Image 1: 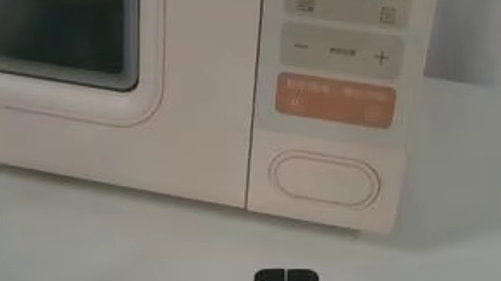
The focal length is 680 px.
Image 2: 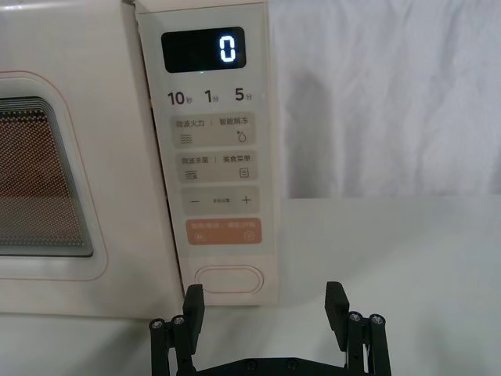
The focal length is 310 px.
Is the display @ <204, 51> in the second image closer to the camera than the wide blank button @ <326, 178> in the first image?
Yes

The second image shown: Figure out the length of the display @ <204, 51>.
Roughly 52 mm

